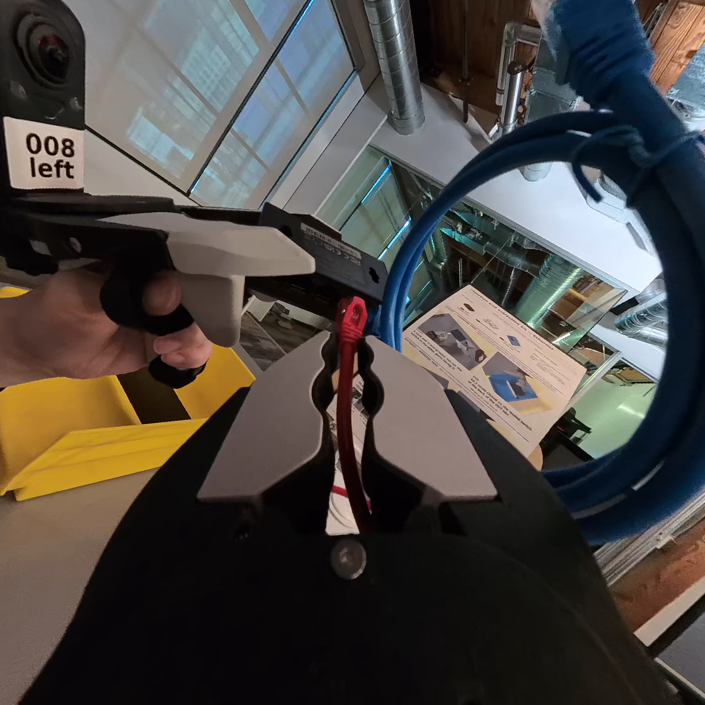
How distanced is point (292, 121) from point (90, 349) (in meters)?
3.61

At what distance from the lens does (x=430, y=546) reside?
0.05 meters

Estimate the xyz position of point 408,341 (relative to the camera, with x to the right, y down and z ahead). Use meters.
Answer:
(0.104, -0.021, 0.549)

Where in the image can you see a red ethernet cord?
(347,419)

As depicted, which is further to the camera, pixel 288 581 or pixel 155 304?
pixel 155 304

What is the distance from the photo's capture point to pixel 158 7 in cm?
186.6

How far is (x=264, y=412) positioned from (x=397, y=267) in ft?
0.27

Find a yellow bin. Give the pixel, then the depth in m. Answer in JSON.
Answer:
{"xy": [95, 419], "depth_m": 0.374}

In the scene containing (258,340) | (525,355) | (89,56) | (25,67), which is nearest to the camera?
(25,67)

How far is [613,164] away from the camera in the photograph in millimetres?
61

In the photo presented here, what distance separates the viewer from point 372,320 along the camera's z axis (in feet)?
0.49

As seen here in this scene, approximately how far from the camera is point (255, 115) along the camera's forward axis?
8.727 ft

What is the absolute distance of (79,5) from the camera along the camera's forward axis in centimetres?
168.0

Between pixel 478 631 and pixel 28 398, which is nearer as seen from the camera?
pixel 478 631

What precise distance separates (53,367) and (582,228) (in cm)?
322.8

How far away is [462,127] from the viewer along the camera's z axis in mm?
2885

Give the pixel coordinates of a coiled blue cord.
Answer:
(648, 267)

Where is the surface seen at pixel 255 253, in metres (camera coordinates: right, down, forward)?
(-0.038, -0.039, 0.116)

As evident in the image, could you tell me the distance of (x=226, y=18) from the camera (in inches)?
83.38

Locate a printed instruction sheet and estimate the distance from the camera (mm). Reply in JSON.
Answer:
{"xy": [496, 362], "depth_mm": 535}

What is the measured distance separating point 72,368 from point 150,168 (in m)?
3.04

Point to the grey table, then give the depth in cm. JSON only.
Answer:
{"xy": [57, 572], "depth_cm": 24.8}
